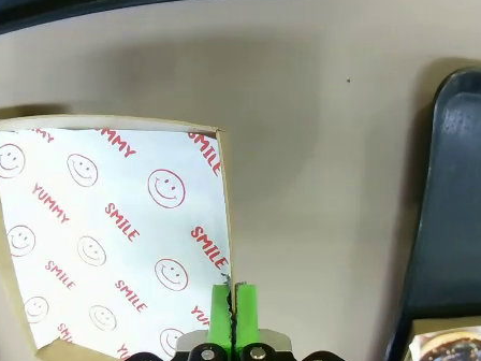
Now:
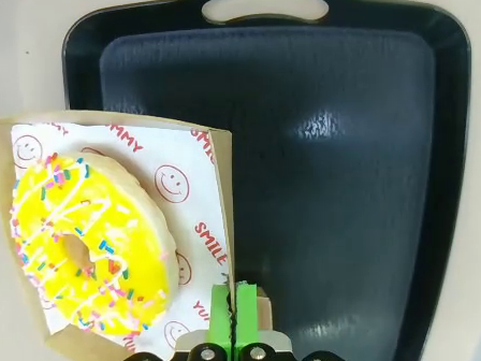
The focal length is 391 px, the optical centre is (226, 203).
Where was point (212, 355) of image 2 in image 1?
on the gripper
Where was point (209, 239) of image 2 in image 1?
moved
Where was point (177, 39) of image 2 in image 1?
out of view
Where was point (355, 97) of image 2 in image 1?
out of view
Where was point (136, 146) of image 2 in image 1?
moved
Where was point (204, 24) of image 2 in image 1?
out of view
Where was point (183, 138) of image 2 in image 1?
moved
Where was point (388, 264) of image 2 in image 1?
out of view
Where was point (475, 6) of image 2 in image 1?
out of view
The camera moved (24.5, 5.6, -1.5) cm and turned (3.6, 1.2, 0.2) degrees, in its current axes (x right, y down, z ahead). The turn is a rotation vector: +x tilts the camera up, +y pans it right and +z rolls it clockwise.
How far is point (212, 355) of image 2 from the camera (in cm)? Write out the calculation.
Same point in image 1: it moves with the camera, so can't triangulate
Estimated depth ≈ 10.2 cm
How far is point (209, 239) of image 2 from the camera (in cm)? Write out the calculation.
Same point in image 1: it moved, so can't triangulate
Estimated depth ≈ 15.1 cm
